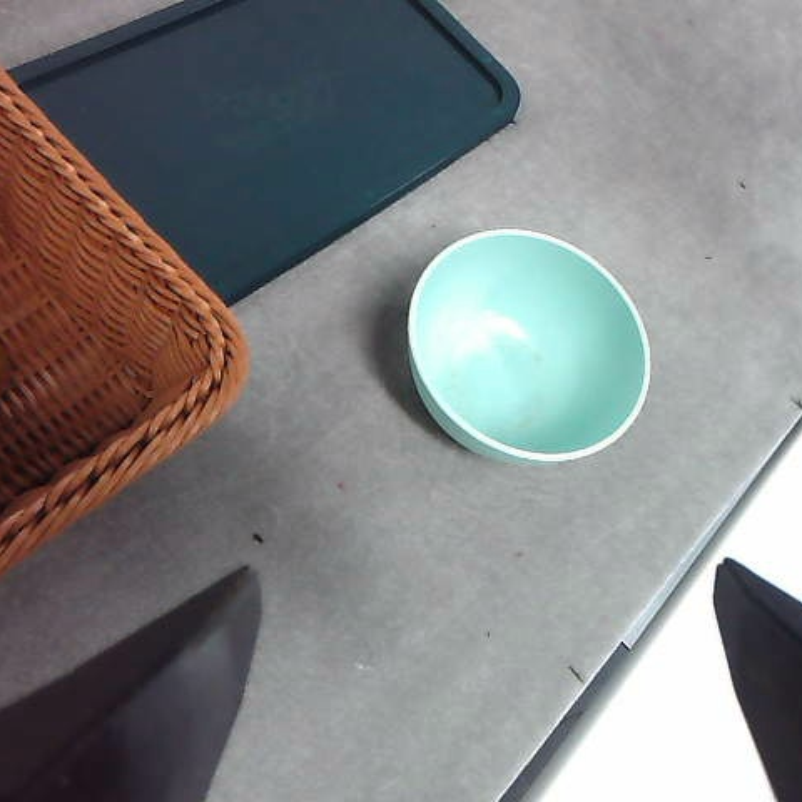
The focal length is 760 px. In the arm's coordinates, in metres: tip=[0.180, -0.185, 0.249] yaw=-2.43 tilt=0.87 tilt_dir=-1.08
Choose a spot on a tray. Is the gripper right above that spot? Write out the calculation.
Tray: at (263, 126)
Going straight down, the gripper lands at: (358, 719)
Error right in the picture: about -0.077 m
Error up in the picture: about 0.298 m
Picture right, in the arm's axes = (cos(yaw), sin(yaw)) = (cos(-2.43), sin(-2.43)) = (-0.757, -0.653)
Picture up, in the arm's axes = (-sin(yaw), cos(yaw)) = (0.653, -0.757)
Move = error right * picture right + error up * picture up = -0.077 * (-0.757, -0.653) + 0.298 * (0.653, -0.757) = (0.253, -0.175) m
Goal = tip + move = (0.180, -0.185) + (0.253, -0.175) = (0.433, -0.360) m
Distance to move = sqrt(0.253^2 + (-0.175)^2) = 0.308 m
Lined up (within 0.02 m)? 0.308 >= 0.02, so no
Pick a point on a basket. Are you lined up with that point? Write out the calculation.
Basket: at (59, 383)
Going straight down, the gripper lands at: (358, 719)
Error right in the picture: about -0.140 m
Error up in the picture: about 0.130 m
Picture right, in the arm's axes = (cos(yaw), sin(yaw)) = (cos(-2.43), sin(-2.43)) = (-0.757, -0.653)
Picture up, in the arm's axes = (-sin(yaw), cos(yaw)) = (0.653, -0.757)
Move = error right * picture right + error up * picture up = -0.140 * (-0.757, -0.653) + 0.130 * (0.653, -0.757) = (0.191, -0.007) m
Goal = tip + move = (0.180, -0.185) + (0.191, -0.007) = (0.371, -0.192) m
Distance to move = sqrt(0.191^2 + (-0.007)^2) = 0.191 m
Lined up (within 0.02 m)? 0.191 >= 0.02, so no
